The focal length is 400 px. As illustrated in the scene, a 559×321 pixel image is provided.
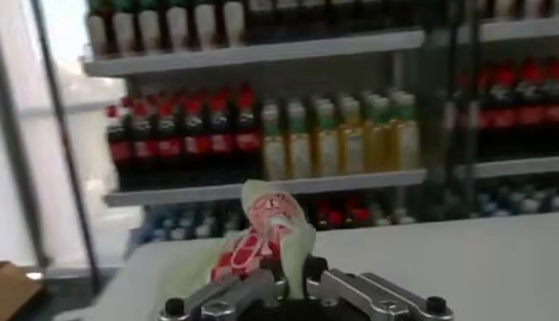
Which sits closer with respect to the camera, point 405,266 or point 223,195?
point 405,266

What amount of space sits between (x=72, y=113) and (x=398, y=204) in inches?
53.65

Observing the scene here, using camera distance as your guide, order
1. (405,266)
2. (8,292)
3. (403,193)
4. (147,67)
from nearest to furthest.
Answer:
(405,266) → (147,67) → (403,193) → (8,292)

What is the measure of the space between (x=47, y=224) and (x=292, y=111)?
1.455m

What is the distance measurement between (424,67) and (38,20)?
94.5 cm

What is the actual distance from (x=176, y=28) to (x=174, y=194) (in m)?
0.439

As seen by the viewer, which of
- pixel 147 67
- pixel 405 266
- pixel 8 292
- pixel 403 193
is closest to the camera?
pixel 405 266

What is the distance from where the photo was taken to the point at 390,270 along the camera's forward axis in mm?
494

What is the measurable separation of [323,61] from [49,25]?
3.644 feet

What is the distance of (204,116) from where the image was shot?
106.8cm

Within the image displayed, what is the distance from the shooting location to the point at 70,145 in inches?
38.34

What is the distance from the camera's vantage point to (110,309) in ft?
1.486

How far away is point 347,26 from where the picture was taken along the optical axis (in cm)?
103.7

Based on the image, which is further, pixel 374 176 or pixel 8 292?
pixel 8 292

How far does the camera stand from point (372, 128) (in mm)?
1068

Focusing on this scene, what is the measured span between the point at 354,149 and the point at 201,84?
23.14 inches

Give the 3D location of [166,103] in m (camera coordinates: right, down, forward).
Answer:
(-0.316, -0.159, 1.102)

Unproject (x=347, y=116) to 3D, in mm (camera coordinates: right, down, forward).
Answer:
(181, -116, 1061)

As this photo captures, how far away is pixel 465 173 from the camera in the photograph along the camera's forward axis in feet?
3.142

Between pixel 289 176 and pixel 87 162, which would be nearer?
pixel 289 176

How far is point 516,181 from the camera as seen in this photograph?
1.270 metres

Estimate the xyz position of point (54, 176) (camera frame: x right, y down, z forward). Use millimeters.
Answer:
(-1036, 74, 1777)

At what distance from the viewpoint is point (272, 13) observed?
1026 millimetres
